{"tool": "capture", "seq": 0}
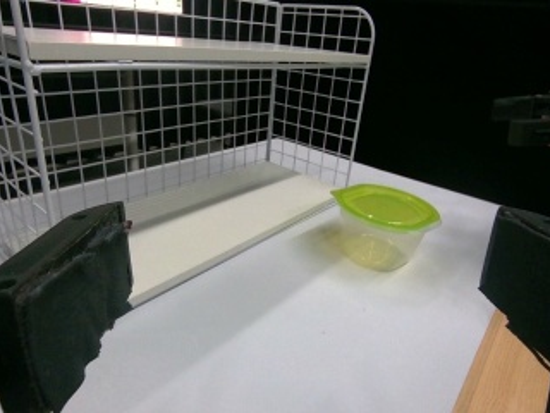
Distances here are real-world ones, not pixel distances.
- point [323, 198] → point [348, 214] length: 136mm
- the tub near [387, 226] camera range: 353mm
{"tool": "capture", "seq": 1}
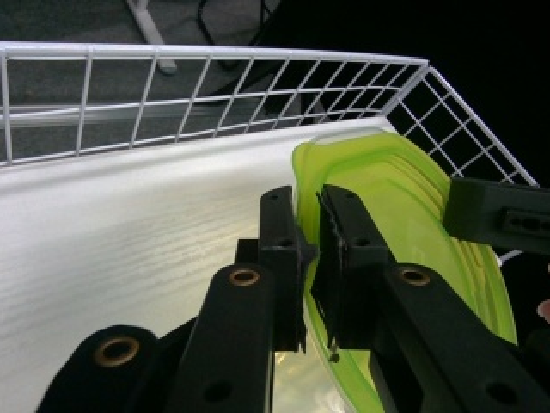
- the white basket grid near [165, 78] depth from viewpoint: 1434mm
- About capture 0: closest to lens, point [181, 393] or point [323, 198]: point [181, 393]
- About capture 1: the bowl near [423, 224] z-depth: 162mm
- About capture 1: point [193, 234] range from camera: 170mm
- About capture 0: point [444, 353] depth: 296mm
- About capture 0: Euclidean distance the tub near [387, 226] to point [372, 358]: 124mm
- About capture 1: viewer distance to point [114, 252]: 148mm
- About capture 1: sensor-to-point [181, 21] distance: 1682mm
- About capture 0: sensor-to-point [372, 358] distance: 283mm
